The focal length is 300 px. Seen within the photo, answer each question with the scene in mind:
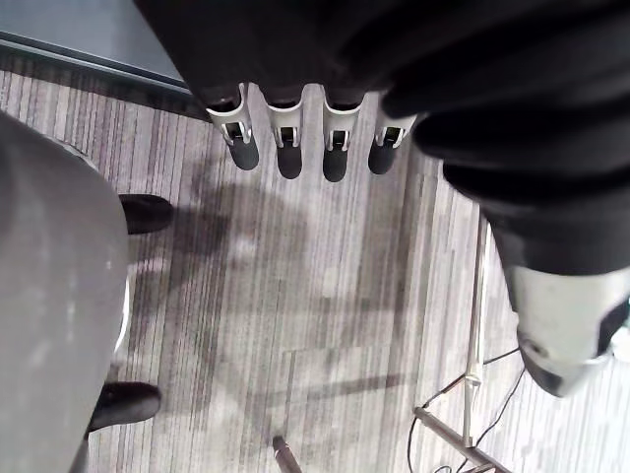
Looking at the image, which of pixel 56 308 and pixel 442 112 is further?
pixel 56 308

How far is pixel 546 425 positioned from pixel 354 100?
4.748ft

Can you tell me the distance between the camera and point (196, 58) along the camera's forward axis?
72 mm

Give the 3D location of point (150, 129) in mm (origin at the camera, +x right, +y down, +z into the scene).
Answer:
(-304, -203, 526)

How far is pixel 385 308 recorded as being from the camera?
2.519 feet

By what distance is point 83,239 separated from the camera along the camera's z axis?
0.16 m

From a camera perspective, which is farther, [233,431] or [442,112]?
[233,431]

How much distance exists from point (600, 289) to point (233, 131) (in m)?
0.14

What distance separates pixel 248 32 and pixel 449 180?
0.06 metres

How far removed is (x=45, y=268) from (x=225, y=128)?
11.0 cm

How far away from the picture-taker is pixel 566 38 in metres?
0.05

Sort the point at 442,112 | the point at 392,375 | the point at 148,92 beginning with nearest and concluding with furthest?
the point at 442,112, the point at 148,92, the point at 392,375

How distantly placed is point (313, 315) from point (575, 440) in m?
1.29

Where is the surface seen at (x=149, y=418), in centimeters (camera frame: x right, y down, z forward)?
(-32.4, 31.9, 55.7)

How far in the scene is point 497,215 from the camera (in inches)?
3.14

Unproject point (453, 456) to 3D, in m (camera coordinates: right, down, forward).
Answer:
(0.384, 0.627, 0.898)

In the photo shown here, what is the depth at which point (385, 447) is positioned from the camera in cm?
79.4

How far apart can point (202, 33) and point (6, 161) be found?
12.5 cm

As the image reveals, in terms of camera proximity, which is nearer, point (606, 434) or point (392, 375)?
point (392, 375)

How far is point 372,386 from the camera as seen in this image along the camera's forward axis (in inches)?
30.10

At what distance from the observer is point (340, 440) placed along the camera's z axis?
0.73 m

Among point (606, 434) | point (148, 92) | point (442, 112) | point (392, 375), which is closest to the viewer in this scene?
point (442, 112)

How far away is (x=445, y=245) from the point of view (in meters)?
0.85
